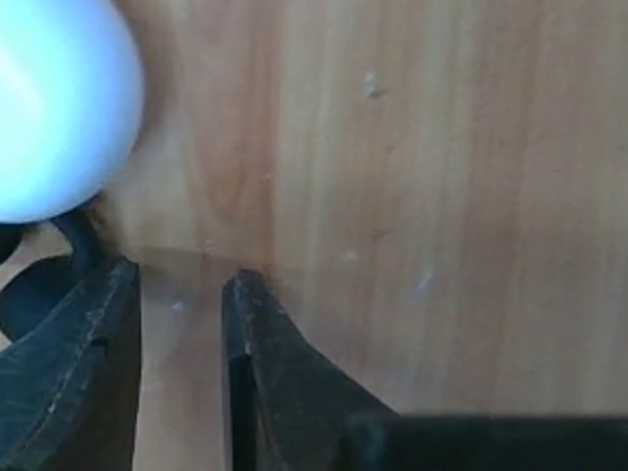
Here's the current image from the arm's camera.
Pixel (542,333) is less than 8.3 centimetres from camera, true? no
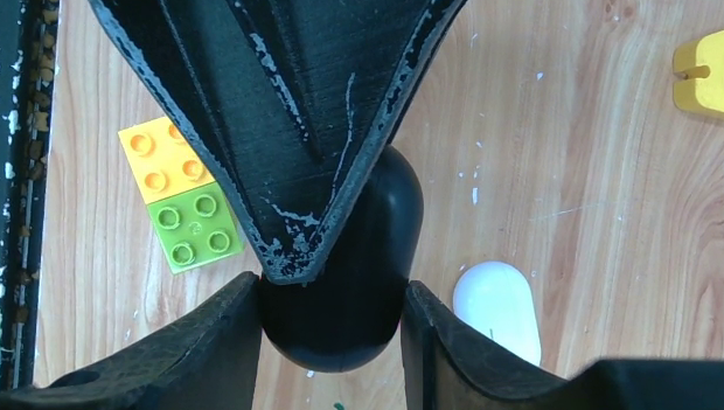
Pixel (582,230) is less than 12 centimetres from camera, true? no
